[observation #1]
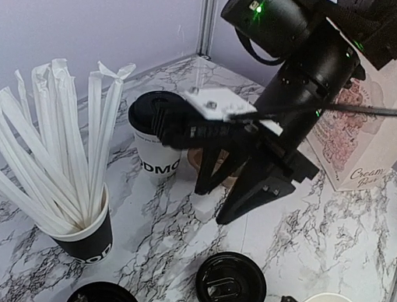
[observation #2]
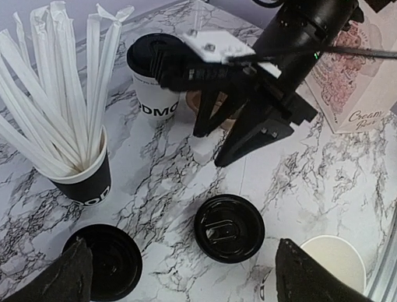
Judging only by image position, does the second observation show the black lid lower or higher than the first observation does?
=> higher
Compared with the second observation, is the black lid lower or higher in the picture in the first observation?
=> lower
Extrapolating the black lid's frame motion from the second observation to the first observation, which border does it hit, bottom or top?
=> bottom
